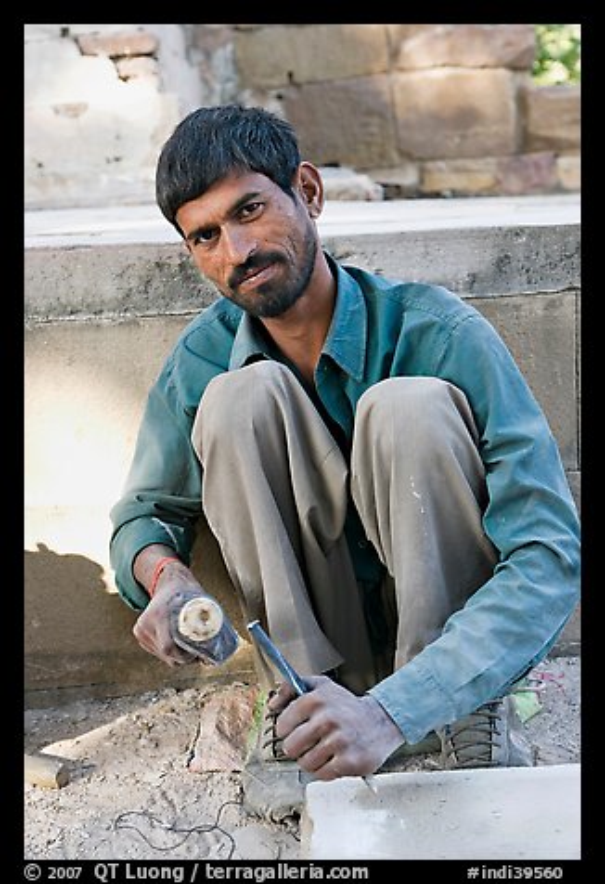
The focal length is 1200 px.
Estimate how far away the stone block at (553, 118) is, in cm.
541.8
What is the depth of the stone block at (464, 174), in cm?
541.0
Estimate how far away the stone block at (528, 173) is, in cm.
543.0
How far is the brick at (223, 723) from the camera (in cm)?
225.6
